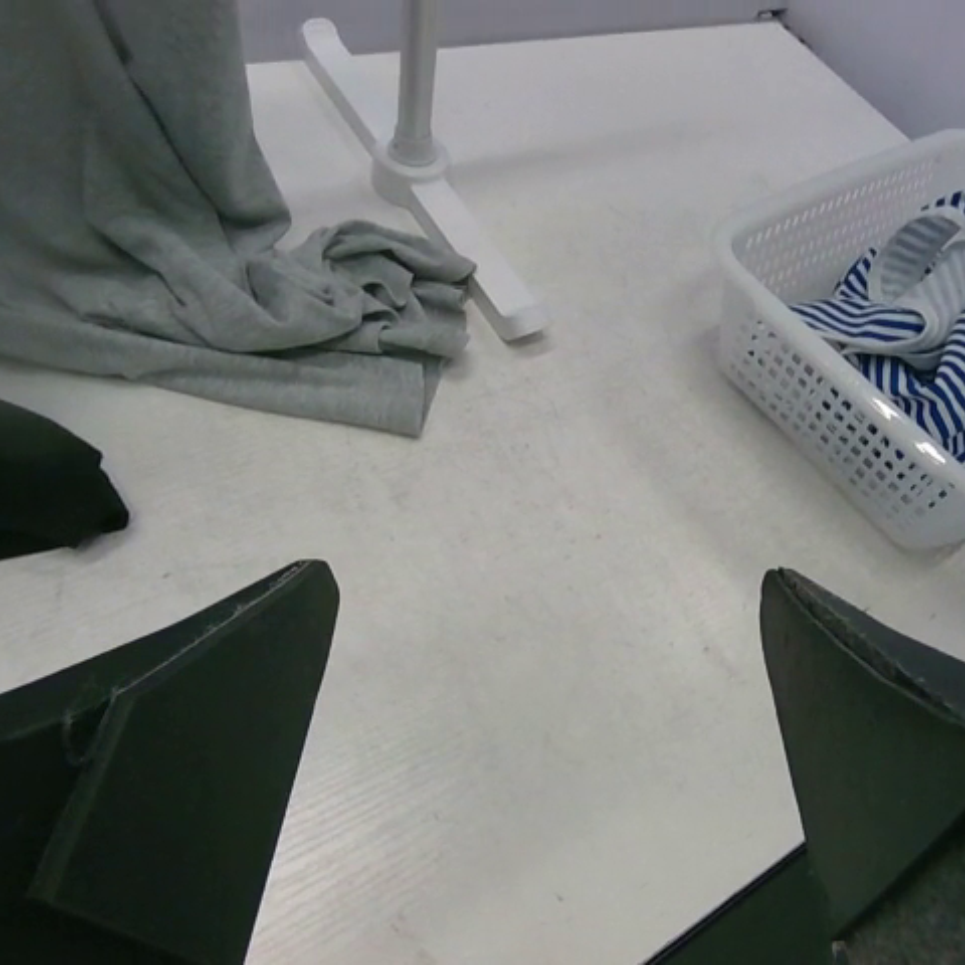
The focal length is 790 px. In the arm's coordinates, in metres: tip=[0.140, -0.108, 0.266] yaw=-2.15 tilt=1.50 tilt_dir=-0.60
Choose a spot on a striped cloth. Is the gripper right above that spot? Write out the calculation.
Striped cloth: pixel (939, 312)
Going straight down, the gripper lands at: (428, 845)
Gap right in the picture ≈ 0.273 m
Gap up in the picture ≈ 0.306 m
Picture right, in the arm's axes = (cos(yaw), sin(yaw)) = (cos(-2.15), sin(-2.15)) = (-0.547, -0.837)
Picture up, in the arm's axes = (-sin(yaw), cos(yaw)) = (0.837, -0.547)
Move = gap right * picture right + gap up * picture up = 0.273 * (-0.547, -0.837) + 0.306 * (0.837, -0.547) = (0.107, -0.396) m
Goal = tip + move = (0.140, -0.108) + (0.107, -0.396) = (0.247, -0.504) m
Length of the move = sqrt(0.107^2 + (-0.396)^2) = 0.410 m
Lined up (within 0.02 m)? 0.410 >= 0.02, so no
